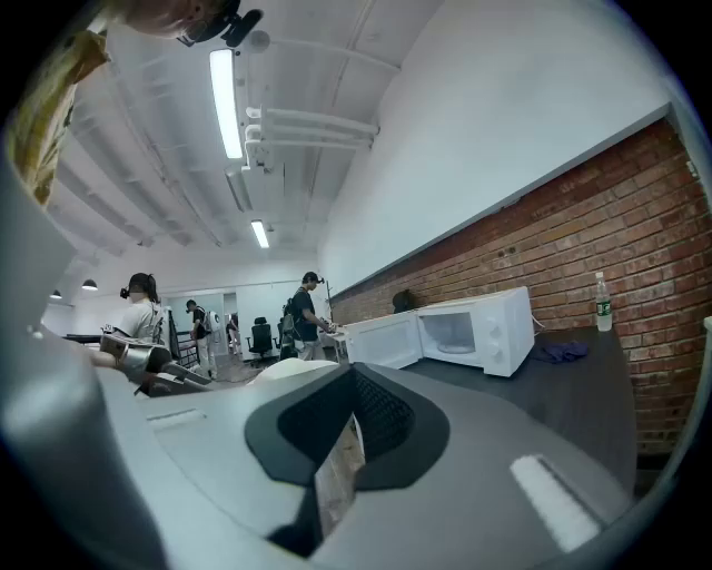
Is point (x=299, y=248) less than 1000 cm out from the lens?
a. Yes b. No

a

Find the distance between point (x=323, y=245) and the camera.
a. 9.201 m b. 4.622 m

b

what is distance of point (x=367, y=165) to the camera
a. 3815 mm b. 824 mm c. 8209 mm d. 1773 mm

d

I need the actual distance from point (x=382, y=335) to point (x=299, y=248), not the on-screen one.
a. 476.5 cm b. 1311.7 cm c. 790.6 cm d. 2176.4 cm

a

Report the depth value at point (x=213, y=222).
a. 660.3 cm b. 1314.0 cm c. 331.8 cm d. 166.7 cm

c

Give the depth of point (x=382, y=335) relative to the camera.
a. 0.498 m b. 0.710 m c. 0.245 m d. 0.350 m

b

